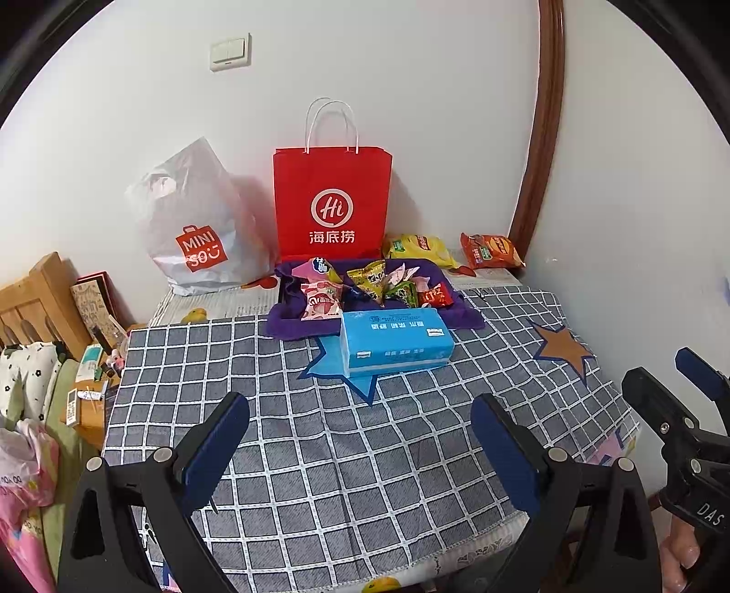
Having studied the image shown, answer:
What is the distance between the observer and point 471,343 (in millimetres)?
467

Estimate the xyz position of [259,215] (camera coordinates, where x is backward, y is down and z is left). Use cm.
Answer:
(-60.8, -24.0, 23.9)

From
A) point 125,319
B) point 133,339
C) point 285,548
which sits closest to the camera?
point 285,548

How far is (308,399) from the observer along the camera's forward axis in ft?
1.19

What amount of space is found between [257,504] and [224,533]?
54mm

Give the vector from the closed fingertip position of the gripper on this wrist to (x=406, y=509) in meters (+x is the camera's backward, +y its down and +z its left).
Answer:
(-0.120, 0.176, -0.051)

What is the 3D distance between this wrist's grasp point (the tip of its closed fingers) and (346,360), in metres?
0.25

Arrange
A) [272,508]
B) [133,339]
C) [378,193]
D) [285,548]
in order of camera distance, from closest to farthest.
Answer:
[285,548] → [272,508] → [133,339] → [378,193]

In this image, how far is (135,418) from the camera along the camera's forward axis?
28.5 cm

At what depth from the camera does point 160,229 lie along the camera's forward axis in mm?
425

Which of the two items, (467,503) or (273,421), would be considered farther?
(273,421)

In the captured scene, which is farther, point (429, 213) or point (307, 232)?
point (429, 213)

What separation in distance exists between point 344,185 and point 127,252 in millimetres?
618

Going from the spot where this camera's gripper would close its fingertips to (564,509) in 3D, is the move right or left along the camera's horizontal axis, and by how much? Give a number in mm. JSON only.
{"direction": "right", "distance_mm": 51}

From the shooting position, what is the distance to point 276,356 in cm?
41.8

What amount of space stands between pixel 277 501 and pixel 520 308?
0.59 metres

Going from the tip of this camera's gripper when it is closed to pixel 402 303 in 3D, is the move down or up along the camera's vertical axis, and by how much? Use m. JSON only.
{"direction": "up", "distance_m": 0.060}

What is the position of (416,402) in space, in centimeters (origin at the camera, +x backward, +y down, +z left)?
(-36.5, 11.7, -7.8)

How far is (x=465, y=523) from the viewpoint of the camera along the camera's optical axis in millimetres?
234

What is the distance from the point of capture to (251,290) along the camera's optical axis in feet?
1.83

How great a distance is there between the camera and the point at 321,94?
1.489 feet

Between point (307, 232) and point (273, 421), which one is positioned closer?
point (273, 421)

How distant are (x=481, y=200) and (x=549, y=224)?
21.9 centimetres

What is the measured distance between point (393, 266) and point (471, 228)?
0.32 meters

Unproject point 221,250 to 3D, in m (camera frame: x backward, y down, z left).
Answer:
(-0.491, -0.130, 0.270)

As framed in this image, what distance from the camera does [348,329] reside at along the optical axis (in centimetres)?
39.5

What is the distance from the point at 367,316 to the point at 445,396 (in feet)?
0.54
